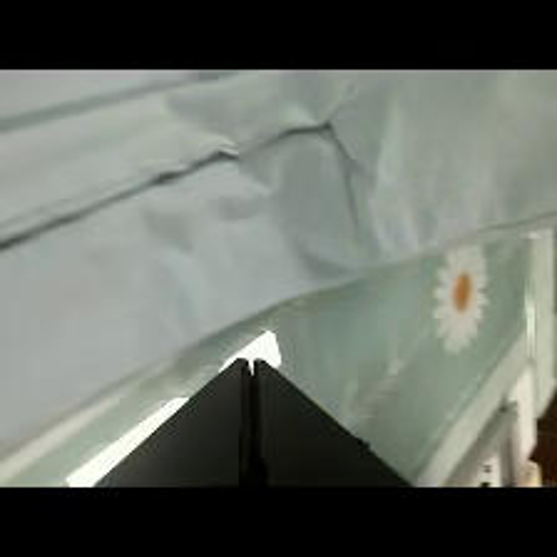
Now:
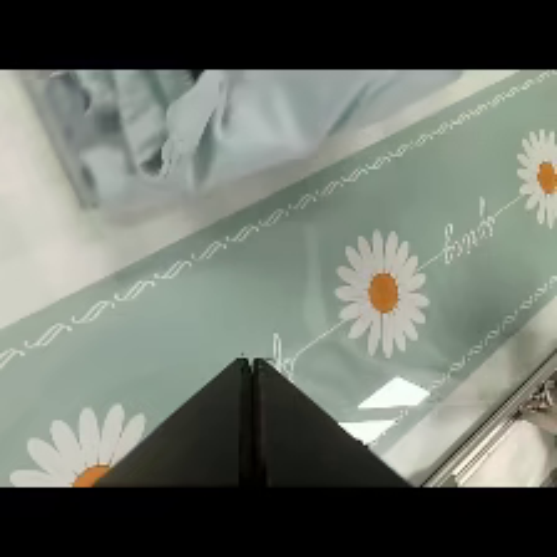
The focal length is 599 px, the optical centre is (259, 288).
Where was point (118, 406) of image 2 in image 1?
out of view
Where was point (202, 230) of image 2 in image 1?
out of view
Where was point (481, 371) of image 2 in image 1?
out of view
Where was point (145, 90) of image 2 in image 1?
out of view
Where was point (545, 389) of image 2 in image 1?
out of view
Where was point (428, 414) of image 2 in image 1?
out of view
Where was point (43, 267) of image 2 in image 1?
out of view
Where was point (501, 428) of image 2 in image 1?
out of view
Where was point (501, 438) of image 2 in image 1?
out of view
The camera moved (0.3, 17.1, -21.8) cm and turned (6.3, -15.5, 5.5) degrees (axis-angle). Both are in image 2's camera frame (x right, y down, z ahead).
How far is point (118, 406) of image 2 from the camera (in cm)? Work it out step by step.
Match in image 1: out of view, so can't triangulate
Depth by eye ≈ 41.7 cm
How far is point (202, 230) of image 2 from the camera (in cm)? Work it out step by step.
Match in image 1: out of view, so can't triangulate
Depth by eye ≈ 46.3 cm
